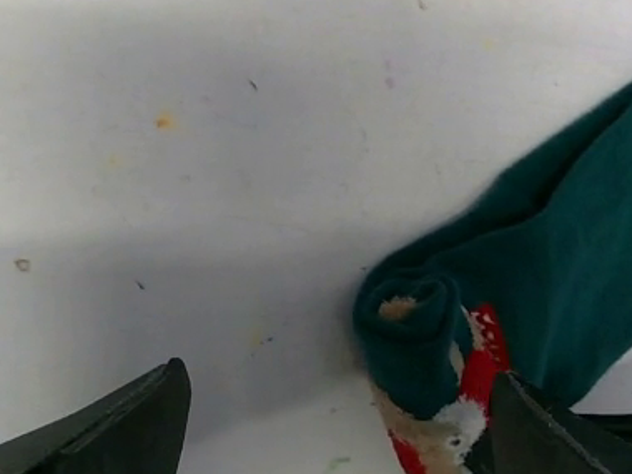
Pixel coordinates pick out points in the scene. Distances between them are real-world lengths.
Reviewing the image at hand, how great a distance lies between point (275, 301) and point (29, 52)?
3.08 inches

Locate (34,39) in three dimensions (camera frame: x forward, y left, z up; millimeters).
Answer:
(138, 56, 39)

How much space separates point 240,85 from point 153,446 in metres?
0.082

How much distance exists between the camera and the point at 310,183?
0.168m

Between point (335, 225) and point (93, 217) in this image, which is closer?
point (93, 217)

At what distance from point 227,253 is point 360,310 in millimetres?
38

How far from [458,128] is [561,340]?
0.079m

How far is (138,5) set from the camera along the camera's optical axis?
0.144m

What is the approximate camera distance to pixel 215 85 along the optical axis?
0.504 ft

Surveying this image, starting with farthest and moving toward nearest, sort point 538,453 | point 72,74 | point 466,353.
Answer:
point 466,353
point 72,74
point 538,453

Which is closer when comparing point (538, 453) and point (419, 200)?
point (538, 453)

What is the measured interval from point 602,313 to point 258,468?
12.8 cm

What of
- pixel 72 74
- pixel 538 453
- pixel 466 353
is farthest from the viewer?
pixel 466 353

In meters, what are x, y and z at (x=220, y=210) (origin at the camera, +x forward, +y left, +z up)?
(0.160, 0.023, 0.006)

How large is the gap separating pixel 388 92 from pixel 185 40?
5.2 cm

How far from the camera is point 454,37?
6.90 inches

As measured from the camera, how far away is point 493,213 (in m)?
0.192

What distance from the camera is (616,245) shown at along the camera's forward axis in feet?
0.692

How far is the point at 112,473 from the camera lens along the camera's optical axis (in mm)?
105

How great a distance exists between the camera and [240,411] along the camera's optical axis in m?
0.174

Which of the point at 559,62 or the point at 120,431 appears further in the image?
the point at 559,62

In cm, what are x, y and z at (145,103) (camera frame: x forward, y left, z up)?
(14.9, 3.7, 2.9)

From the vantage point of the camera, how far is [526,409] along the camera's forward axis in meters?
0.115
